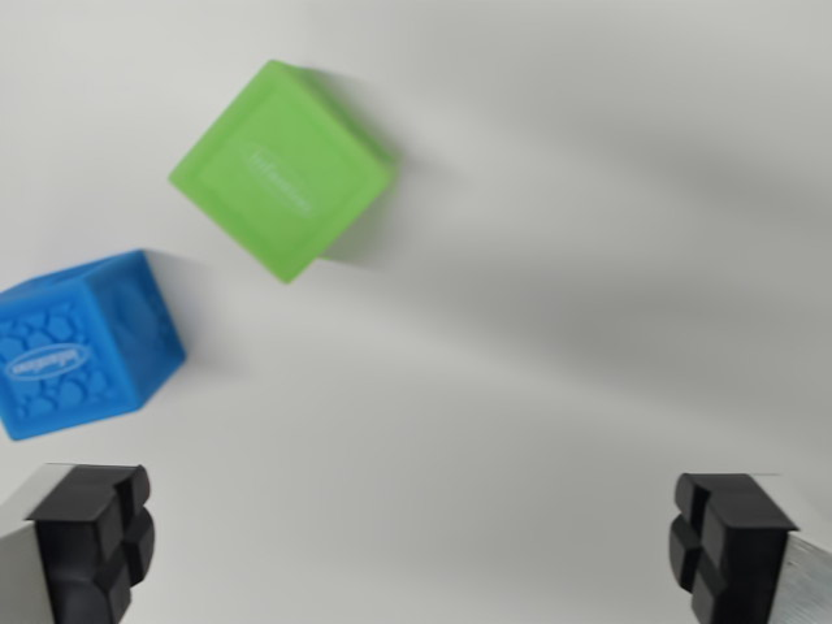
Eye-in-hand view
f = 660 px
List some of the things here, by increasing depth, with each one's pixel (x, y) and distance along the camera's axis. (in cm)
1. green cube block: [284, 170], 22.0 cm
2. blue cube block: [95, 341], 24.0 cm

